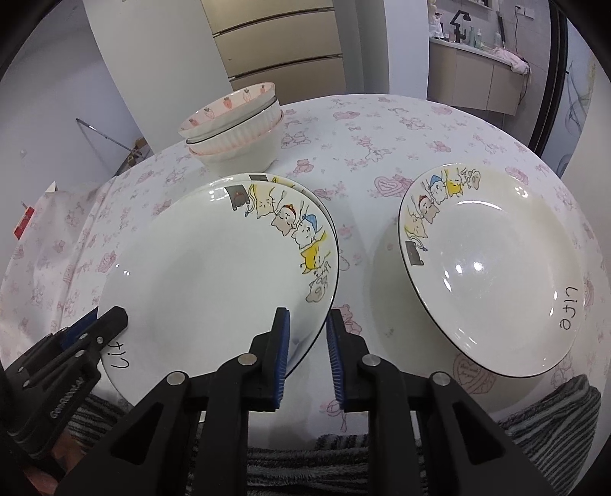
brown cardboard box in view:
no
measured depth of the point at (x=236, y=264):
183 mm
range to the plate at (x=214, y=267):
186 mm
